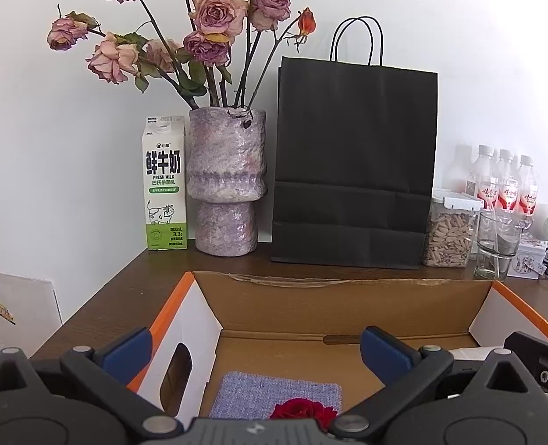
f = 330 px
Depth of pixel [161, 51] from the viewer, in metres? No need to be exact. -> Around 0.46 m.
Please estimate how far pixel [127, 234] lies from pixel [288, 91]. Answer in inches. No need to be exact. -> Around 18 in.
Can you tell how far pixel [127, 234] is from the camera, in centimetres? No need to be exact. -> Around 66 cm.
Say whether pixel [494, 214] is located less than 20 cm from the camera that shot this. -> No.
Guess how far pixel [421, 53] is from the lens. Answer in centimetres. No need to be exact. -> Around 53 cm.
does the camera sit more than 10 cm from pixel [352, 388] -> Yes.
